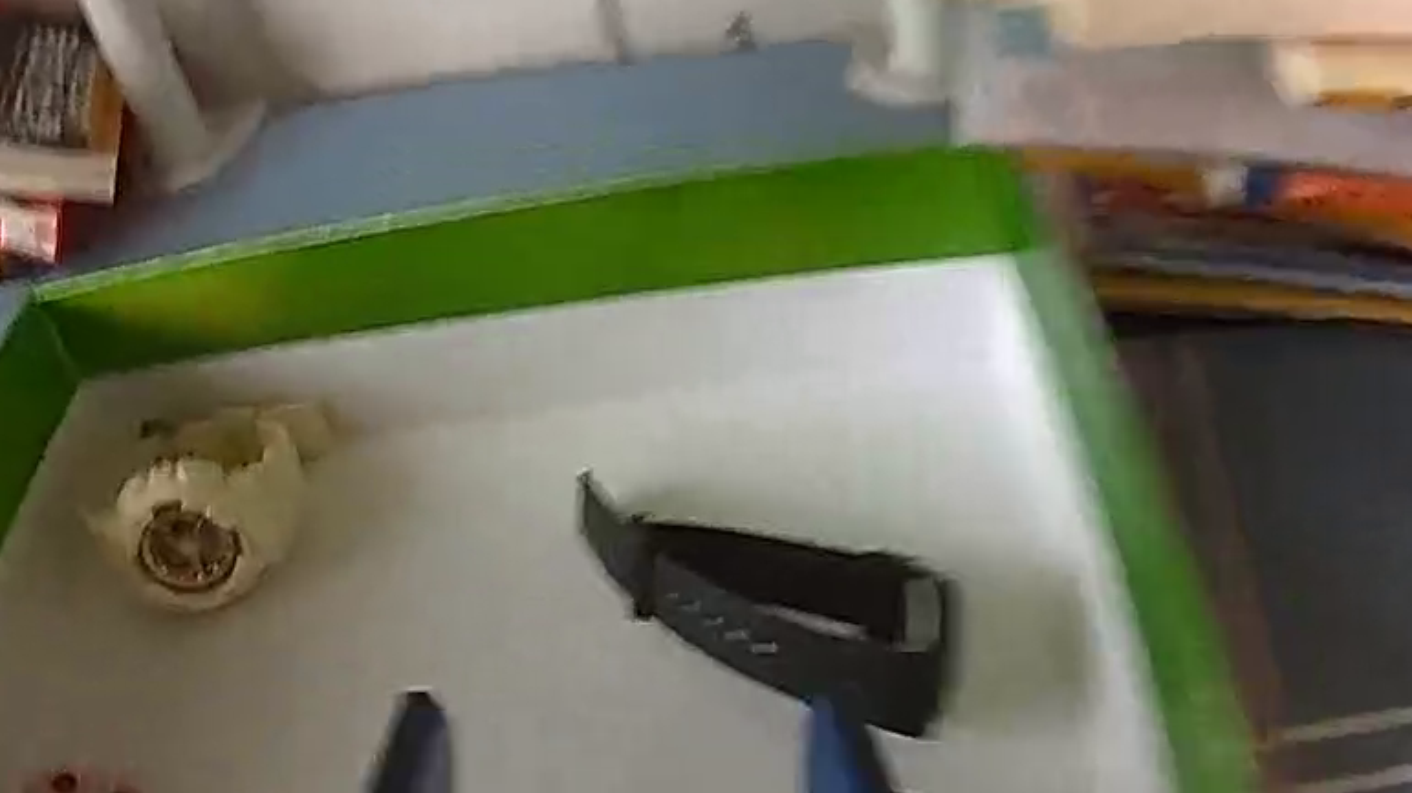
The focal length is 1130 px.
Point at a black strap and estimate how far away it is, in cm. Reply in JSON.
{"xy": [859, 630], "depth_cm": 22.5}
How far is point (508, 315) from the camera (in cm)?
29.8
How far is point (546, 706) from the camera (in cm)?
25.5
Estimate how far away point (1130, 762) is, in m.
0.20
